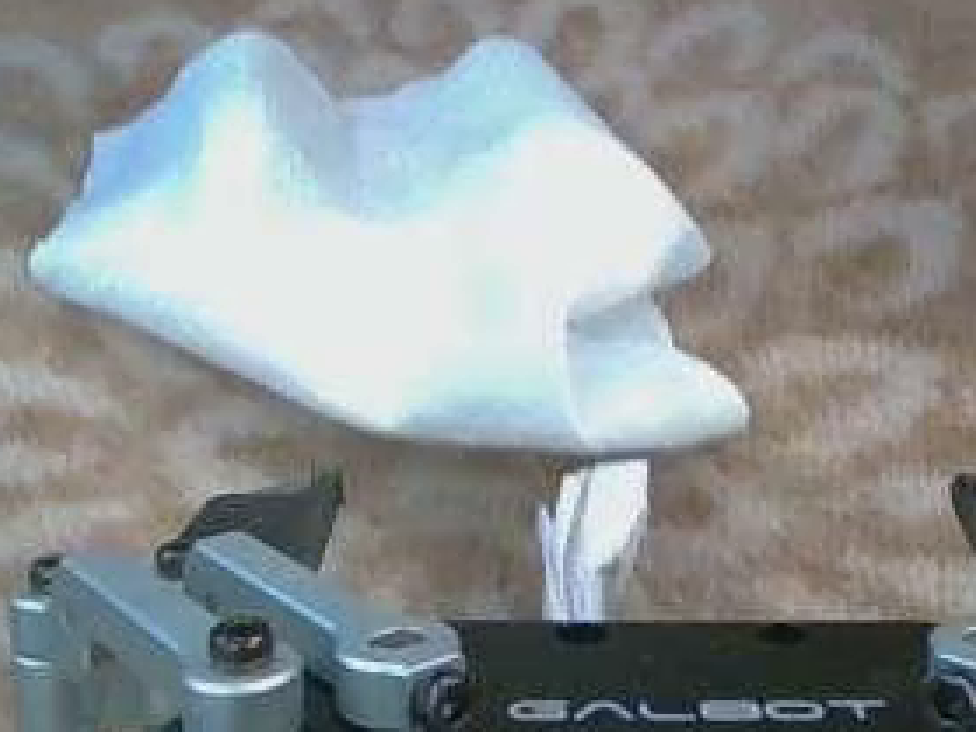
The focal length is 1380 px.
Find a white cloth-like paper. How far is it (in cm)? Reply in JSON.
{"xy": [439, 257], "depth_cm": 30.5}
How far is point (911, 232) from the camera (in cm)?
35.4
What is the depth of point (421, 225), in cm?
31.5
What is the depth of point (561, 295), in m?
0.279
